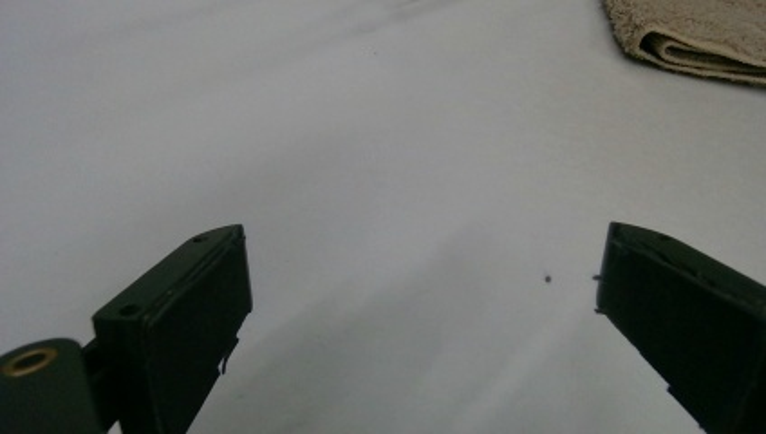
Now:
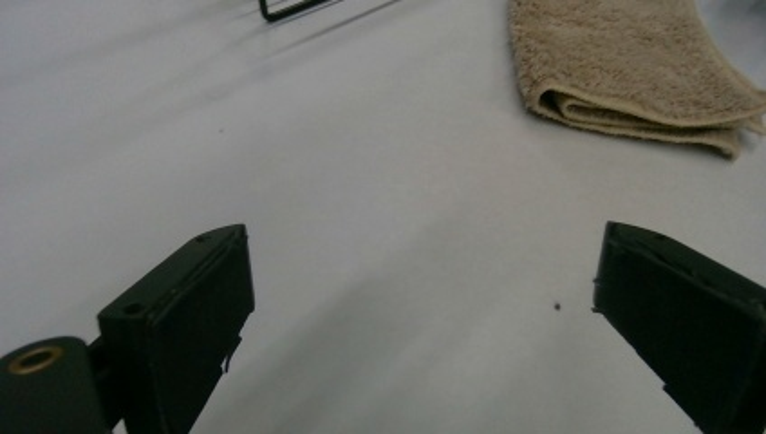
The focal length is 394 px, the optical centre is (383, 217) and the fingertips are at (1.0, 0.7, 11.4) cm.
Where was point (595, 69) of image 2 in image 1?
[688, 20]
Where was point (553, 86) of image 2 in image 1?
[655, 29]
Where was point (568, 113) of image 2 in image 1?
[665, 55]
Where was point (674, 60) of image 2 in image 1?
[757, 19]
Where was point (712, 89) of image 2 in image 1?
out of view
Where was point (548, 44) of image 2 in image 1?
out of view
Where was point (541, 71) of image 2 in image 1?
[643, 16]
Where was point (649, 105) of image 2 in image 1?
[740, 48]
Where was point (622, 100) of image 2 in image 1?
[715, 43]
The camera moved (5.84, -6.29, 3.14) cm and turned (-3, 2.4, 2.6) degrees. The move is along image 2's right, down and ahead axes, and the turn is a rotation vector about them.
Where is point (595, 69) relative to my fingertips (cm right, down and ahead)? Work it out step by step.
In image 1: (688, 20)
Lens distortion: small
Corrected for the turn = (688, 20) rotated by (3, -2.4, -2.6) degrees = (661, -13)
Parallax in y = -13 − 69 = -82 px
Pixels from centre = -13 − 217 = -230 px
Depth = (focal length × move down − pixels from centre × move ahead) / parallax = (394 × (-6.29) − (-230) × 3.14) / (-82) = (-2478.26 − (-722.2)) / (-82) = -1756.06 / (-82) = 21.4 cm
Right of the camera ≈ 11.6 cm
Down from the camera ≈ -8.2 cm
Offset = (right, down, depth) − fingertips = (11.6, -8.2, 21.4) − (1.0, 0.7, 11.4) = (10.6, -8.9, 10.0) cm
Would the fingertips close on that exact spot? no
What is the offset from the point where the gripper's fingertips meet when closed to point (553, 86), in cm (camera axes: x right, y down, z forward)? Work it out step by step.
In image 1: (655, 29)
Lens distortion: small
Corrected for the turn = (655, 29) rotated by (3, -2.4, -2.6) degrees = (629, -3)
Parallax in y = -3 − 86 = -89 px
Pixels from centre = -3 − 217 = -220 px
Depth = (focal length × move down − pixels from centre × move ahead) / parallax = (394 × (-6.29) − (-220) × 3.14) / (-89) = (-2478.26 − (-690.8)) / (-89) = -1787.46 / (-89) = 20.1 cm
Right of the camera = (x − centre x) × depth / focal length = (553 − 383) × 20.1 / 394 = 8.7 cm
Down from the camera = (y − centre y) × depth / focal length = (86 − 217) × 20.1 / 394 = -6.7 cm
Offset = (right, down, depth) − fingertips = (8.7, -6.7, 20.1) − (1.0, 0.7, 11.4) = (7.7, -7.4, 8.7) cm
Would the fingertips close on that exact spot? no
